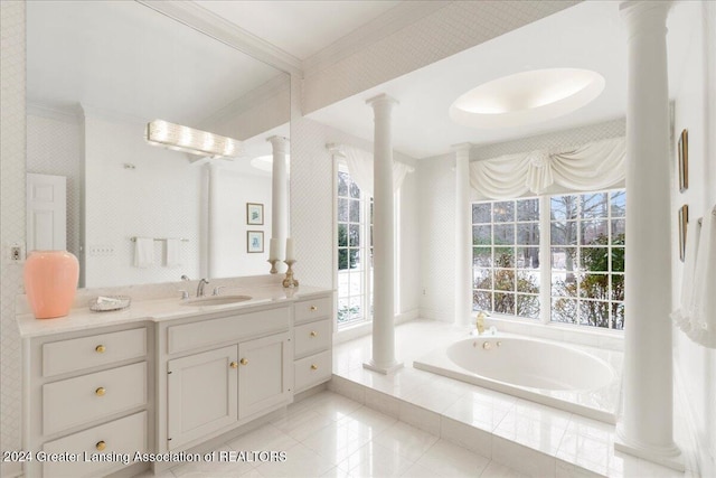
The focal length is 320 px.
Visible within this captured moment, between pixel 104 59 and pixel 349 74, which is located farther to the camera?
pixel 349 74

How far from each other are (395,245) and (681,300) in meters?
3.39

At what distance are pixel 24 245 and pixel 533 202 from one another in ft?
15.1

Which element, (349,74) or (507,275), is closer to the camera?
(349,74)

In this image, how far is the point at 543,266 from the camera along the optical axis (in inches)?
152

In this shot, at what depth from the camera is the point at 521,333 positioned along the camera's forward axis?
3859mm

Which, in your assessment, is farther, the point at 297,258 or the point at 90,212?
the point at 297,258

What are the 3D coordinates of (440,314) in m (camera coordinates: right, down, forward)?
(1.19, 1.09, 4.68)

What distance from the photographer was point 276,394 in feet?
7.29

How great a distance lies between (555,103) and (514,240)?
64.8 inches

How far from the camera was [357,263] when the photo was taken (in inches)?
159

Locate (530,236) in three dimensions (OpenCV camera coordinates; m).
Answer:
(2.15, -0.03, 4.01)

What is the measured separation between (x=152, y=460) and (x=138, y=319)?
2.53ft

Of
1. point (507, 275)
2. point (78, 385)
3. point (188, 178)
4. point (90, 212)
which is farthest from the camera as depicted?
point (507, 275)

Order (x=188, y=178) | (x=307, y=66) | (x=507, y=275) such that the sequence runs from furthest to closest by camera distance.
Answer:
1. (x=507, y=275)
2. (x=307, y=66)
3. (x=188, y=178)

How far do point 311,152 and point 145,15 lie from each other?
5.30 ft

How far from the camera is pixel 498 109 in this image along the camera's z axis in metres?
3.69

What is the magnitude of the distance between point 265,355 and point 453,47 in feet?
8.03

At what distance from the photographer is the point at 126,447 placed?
163 cm

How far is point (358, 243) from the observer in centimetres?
407

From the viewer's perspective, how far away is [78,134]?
1936 millimetres

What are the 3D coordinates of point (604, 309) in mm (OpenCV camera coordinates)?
(2683, 766, 3506)

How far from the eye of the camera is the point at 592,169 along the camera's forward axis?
11.1ft
